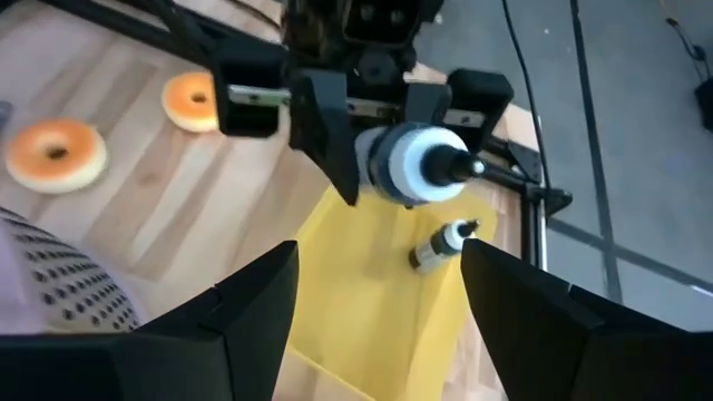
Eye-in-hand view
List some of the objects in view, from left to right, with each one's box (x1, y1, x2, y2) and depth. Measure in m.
white perforated basket: [0, 207, 141, 333]; 0.184 m
bagel: [6, 118, 108, 194]; 0.368 m
yellow plastic tray: [289, 188, 496, 401]; 0.397 m

